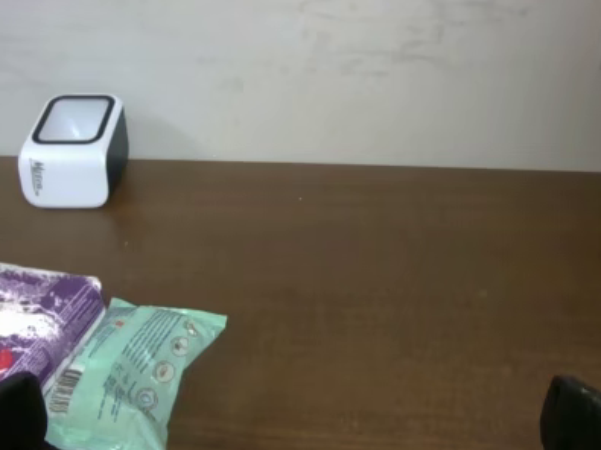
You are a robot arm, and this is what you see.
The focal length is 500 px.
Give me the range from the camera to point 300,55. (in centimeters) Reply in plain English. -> The range from the camera to point 300,55 is 55.8 cm.
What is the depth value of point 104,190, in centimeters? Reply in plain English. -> Along the camera's viewing axis, point 104,190 is 50.4 cm out.
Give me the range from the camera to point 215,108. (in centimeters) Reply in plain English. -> The z-distance from the camera to point 215,108 is 59.3 cm.
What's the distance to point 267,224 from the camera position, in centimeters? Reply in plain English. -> The estimated depth of point 267,224 from the camera is 49.6 cm.
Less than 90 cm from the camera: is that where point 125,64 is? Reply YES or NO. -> YES
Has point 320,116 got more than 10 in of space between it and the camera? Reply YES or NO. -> YES
